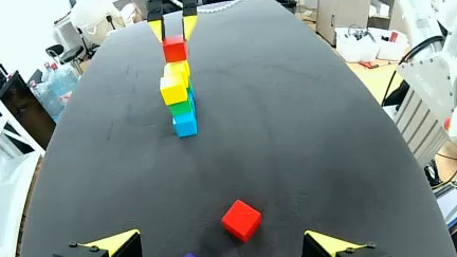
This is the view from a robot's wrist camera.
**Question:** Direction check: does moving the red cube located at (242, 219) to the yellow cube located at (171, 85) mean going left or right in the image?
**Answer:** left

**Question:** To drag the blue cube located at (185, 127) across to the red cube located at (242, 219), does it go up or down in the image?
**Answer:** down

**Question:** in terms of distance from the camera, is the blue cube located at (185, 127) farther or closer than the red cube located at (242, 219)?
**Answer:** farther

